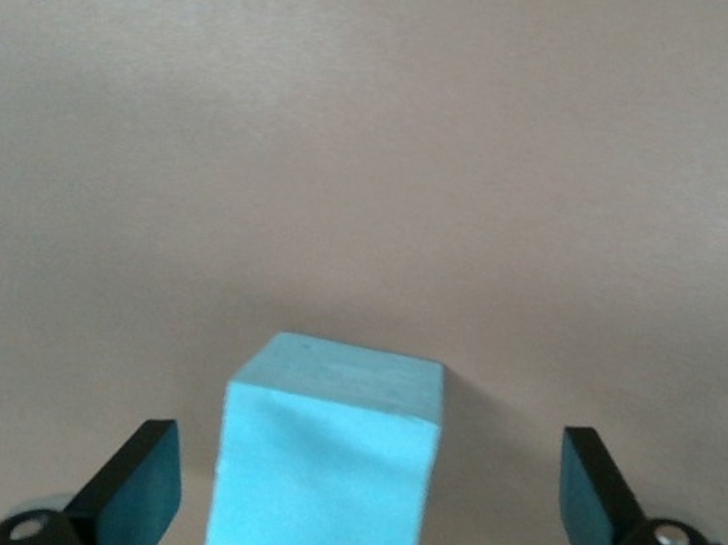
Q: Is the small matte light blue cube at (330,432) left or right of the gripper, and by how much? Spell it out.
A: left twelve millimetres
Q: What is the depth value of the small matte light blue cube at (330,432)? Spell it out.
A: one hundred eighty-one millimetres
